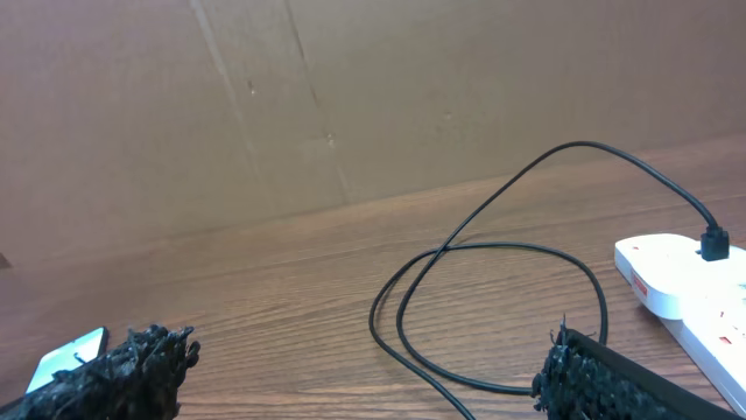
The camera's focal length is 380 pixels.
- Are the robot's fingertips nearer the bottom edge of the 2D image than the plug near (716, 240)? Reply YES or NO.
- YES
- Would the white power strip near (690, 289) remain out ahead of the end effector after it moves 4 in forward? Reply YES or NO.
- YES
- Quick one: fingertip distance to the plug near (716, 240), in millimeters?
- About 286 mm
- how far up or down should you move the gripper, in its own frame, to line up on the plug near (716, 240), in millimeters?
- Down by 55 mm
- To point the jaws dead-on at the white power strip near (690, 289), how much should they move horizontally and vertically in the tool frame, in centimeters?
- Right by 21.9 cm, down by 8.6 cm
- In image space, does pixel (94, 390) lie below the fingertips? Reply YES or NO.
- YES
